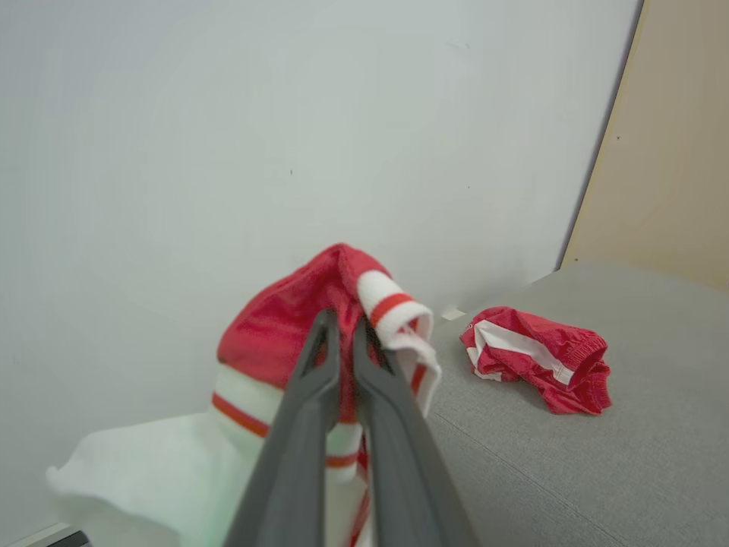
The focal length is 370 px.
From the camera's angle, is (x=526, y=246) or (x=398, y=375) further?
(x=526, y=246)

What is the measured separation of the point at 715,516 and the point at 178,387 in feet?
2.37

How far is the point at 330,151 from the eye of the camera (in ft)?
2.16

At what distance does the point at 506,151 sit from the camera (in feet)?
3.46

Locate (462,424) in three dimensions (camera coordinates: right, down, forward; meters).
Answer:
(0.131, 0.203, 0.498)

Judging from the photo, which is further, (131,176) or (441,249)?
(441,249)

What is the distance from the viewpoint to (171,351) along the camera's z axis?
567 mm

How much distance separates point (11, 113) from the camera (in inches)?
13.91

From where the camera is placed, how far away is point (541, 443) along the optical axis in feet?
1.51

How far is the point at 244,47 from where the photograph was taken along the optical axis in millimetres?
501

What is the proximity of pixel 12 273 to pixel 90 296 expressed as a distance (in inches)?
3.49

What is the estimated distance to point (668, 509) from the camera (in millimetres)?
389

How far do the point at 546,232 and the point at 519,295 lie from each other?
0.77m

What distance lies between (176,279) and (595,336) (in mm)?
594

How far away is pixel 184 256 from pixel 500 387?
0.50 metres

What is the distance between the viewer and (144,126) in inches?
17.59

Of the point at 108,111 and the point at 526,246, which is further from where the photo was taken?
the point at 526,246

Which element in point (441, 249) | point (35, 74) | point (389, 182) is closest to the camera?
point (35, 74)

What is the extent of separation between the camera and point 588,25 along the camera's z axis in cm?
114.4

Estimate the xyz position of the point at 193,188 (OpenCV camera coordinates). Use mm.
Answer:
(-243, -122, 512)

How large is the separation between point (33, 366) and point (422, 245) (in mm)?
791

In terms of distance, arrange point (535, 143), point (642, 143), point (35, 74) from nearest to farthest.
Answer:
1. point (35, 74)
2. point (535, 143)
3. point (642, 143)

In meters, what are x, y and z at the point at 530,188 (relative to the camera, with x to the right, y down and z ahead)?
(0.535, -0.274, 1.248)
